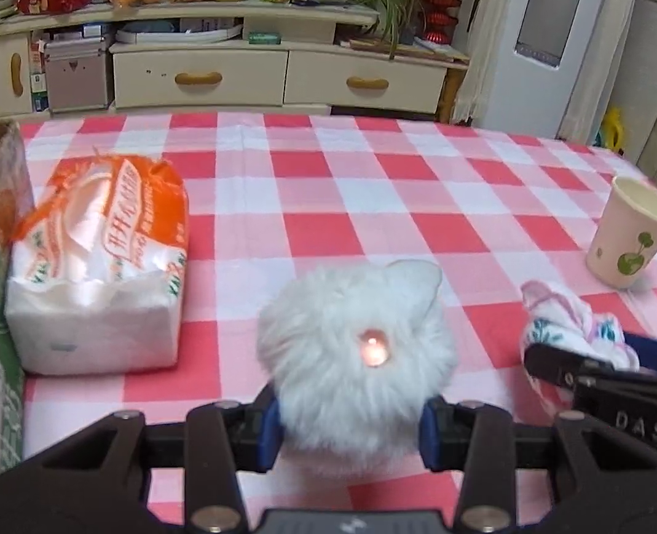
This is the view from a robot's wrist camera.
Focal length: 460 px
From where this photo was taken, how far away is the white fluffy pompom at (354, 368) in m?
0.119 meters.
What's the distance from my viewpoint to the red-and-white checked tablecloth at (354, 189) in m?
Its depth is about 0.391 meters.
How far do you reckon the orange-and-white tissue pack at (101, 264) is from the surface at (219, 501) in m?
Just about 0.162 meters.
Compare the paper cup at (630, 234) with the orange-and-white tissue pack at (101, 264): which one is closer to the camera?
That's the orange-and-white tissue pack.
